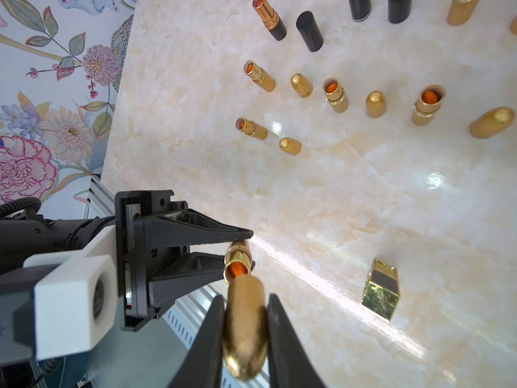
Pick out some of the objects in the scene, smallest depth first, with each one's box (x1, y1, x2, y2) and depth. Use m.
- gold square box: [361, 259, 400, 321], 0.175 m
- black lipstick cap: [296, 11, 323, 52], 0.244 m
- black and gold lipstick: [253, 0, 287, 41], 0.277 m

